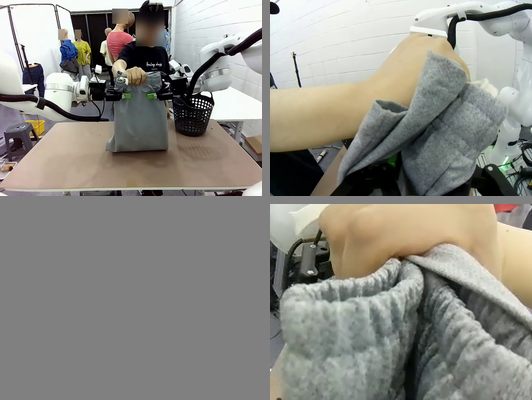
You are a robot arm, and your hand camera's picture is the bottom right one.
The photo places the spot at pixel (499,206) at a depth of 3.7 m.
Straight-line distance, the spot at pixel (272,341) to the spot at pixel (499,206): 2.8 m.
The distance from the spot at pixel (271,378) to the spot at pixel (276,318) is 1.8 m.
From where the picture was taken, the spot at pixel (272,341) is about 2.1 m away.
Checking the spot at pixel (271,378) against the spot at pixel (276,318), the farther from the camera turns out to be the spot at pixel (276,318).
